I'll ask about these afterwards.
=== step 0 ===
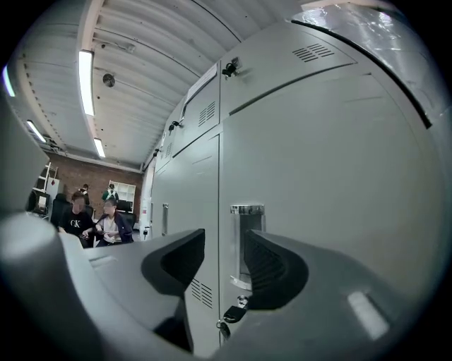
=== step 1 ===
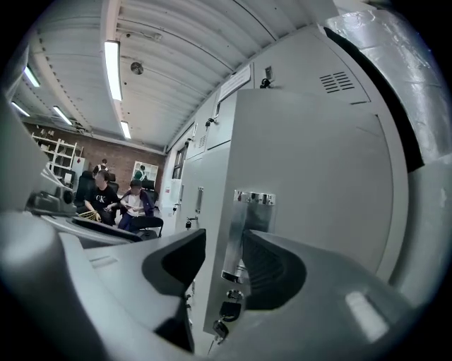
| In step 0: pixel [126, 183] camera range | 3194 mm |
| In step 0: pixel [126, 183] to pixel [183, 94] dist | 3832 mm |
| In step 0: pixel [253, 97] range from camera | 164 mm |
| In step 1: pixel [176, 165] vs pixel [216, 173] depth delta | 3401 mm |
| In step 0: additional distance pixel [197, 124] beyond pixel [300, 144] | 191 mm |
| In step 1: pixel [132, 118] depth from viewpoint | 2282 mm |
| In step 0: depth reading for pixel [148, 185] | 3328 mm |
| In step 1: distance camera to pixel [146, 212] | 1525 mm |
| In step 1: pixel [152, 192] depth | 1924 mm |
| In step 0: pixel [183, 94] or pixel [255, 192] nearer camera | pixel [255, 192] |
